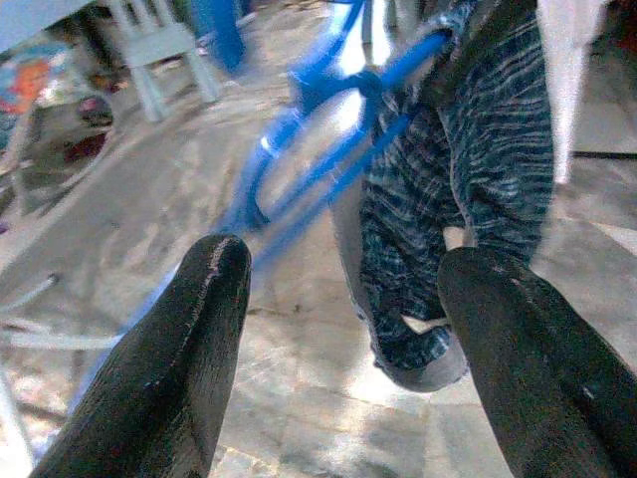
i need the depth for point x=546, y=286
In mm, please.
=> Roughly 74mm.
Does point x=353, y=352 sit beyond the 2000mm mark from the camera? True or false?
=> false
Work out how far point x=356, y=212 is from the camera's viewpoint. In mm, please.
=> Looks like 297mm.
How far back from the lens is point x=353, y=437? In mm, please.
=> It's roughly 771mm from the lens.
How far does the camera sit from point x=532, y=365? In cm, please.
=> Estimated at 6.5cm.
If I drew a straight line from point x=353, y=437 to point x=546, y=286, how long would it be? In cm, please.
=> It comes to 78.9cm.
